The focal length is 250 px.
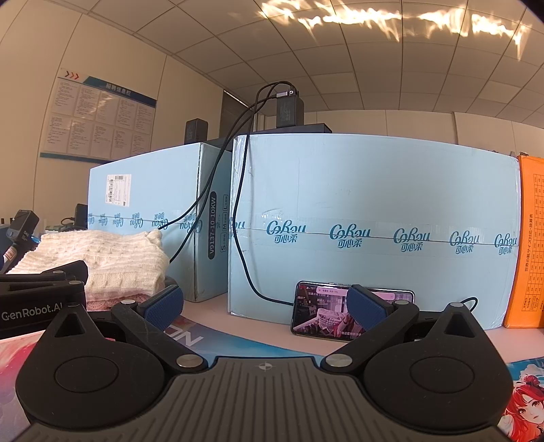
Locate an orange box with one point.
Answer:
(526,245)

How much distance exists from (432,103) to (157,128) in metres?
3.760

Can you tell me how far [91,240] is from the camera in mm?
318

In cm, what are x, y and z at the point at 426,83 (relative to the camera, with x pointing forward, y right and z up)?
(237.6, 208.0, 183.1)

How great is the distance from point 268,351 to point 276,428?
26.3 centimetres

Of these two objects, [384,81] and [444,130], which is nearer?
[384,81]

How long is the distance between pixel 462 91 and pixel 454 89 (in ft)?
0.393

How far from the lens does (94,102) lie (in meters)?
1.662

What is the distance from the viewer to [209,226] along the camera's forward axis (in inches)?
17.13

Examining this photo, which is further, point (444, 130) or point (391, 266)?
point (444, 130)

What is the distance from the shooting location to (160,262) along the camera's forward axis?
0.945 ft

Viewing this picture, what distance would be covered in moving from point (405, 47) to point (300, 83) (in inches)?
61.73

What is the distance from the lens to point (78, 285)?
11.1 centimetres

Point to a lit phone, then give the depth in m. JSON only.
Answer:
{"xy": [320, 316], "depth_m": 0.318}

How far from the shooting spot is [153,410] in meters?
0.037

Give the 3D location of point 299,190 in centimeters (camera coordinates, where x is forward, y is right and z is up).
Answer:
(34.2, 4.8, 4.9)

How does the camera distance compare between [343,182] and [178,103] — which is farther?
[178,103]

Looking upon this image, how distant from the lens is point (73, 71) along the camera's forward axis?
138.6cm

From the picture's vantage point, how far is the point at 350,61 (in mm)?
2335
